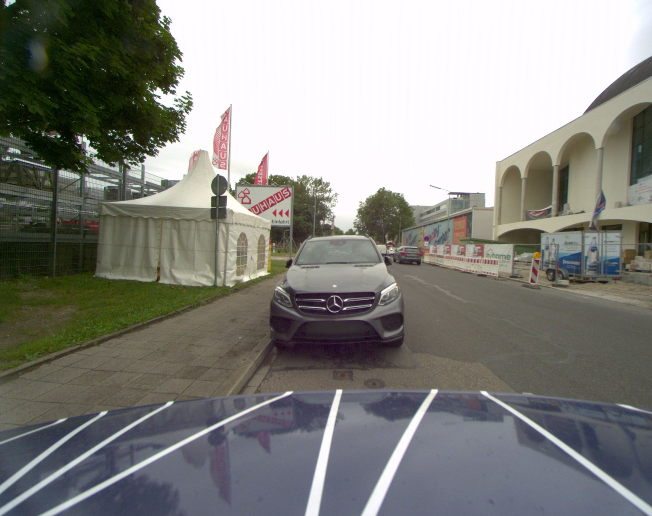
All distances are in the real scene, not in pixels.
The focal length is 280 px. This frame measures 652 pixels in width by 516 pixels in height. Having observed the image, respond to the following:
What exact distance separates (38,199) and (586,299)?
60.0 feet

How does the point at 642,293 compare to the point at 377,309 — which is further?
the point at 642,293

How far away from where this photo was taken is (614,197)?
61.9 ft

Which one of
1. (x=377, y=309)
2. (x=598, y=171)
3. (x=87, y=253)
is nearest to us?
(x=377, y=309)

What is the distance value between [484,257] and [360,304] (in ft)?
63.9

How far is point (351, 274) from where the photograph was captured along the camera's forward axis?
458cm

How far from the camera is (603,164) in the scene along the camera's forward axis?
64.6 feet

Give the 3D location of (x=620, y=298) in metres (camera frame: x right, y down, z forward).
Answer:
(11.30, 1.56, 10.28)

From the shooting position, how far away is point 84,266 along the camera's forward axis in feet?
33.4

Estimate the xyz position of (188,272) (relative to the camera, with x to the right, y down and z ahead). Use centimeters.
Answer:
(-403, 42, 858)

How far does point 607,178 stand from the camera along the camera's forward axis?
19395mm

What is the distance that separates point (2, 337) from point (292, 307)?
14.9ft

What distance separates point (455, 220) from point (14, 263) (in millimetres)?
46909

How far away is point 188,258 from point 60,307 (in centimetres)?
295

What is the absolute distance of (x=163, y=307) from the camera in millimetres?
6400

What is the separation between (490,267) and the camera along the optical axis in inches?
611

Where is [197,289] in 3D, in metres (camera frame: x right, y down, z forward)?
(-3.66, 0.90, 8.35)

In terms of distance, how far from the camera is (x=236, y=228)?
29.6 ft

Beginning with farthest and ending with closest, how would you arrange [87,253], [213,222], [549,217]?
[549,217], [87,253], [213,222]

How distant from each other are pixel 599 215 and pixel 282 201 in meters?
21.8

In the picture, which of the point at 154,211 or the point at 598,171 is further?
the point at 598,171

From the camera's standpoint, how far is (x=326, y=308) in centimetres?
338

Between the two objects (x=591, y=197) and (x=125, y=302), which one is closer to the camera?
(x=125, y=302)
